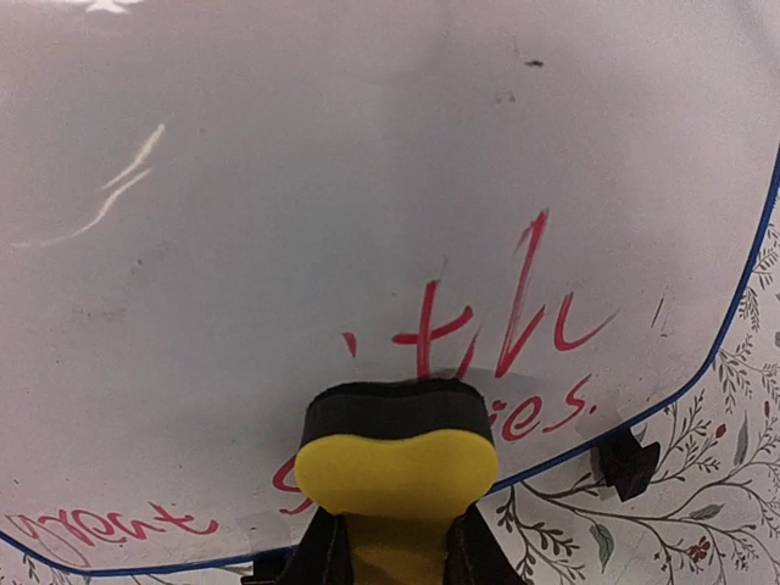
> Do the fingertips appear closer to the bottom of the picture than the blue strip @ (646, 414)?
yes
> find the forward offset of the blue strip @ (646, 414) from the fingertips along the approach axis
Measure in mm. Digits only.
52
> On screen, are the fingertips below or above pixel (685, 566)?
above
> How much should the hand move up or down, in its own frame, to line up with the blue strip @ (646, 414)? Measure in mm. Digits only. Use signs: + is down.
26
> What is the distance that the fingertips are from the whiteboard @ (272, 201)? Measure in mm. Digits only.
76
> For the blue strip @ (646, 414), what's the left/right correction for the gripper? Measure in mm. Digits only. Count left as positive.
-109
